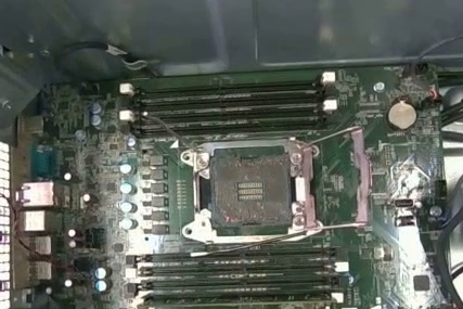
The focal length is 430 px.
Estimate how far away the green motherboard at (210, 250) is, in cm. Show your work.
Real size: about 28.1 cm
Edge pixels: (54, 254), (429, 246)
Apparent size = sqrt((429 - 54)^2 + (254 - 246)^2) = 375 px
Depth = focal length * real size / apparent size = 430 * 28.1 / 375 = 32.2 cm
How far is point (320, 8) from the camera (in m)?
0.25
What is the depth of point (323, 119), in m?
0.32
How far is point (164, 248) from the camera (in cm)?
32.4
